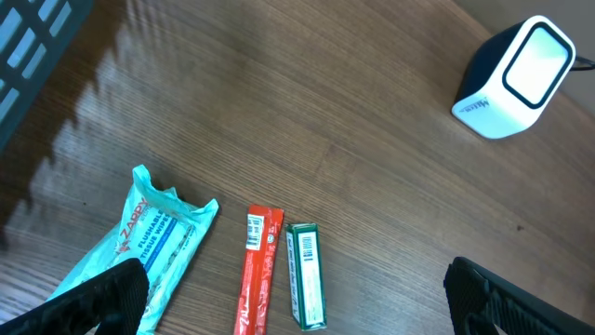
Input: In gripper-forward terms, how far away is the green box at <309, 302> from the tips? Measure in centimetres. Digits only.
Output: 12.1
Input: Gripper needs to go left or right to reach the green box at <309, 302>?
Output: right
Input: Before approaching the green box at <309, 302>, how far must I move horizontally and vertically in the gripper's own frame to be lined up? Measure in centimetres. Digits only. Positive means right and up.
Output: 1.0, -15.8
